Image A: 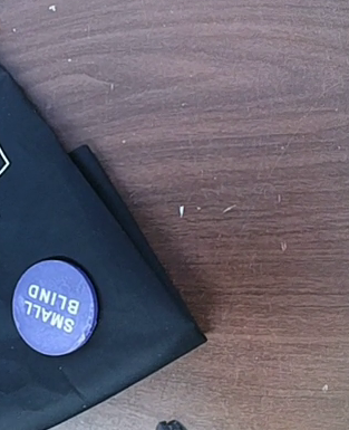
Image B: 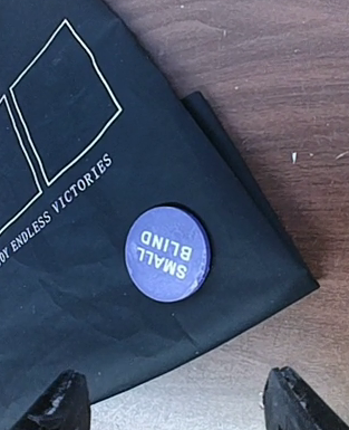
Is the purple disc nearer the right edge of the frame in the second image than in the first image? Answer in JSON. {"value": "yes"}
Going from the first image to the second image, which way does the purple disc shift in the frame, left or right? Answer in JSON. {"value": "right"}
